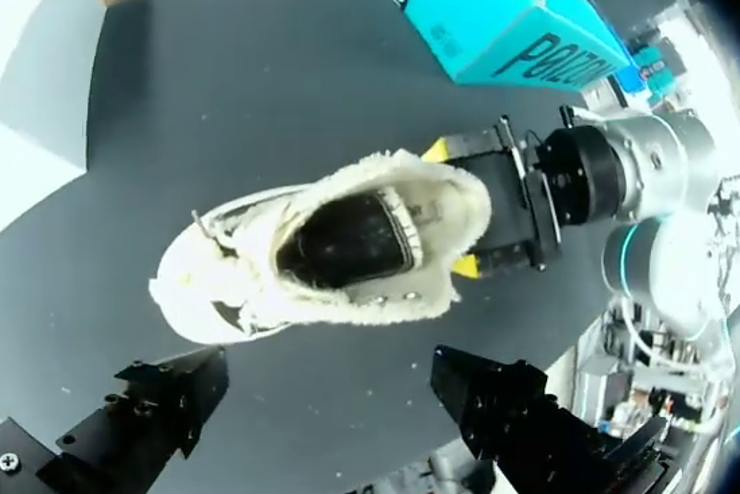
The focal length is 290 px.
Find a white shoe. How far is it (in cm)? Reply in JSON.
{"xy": [357, 247], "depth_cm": 15.9}
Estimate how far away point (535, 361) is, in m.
0.29
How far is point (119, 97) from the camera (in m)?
0.19
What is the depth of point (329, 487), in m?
0.22
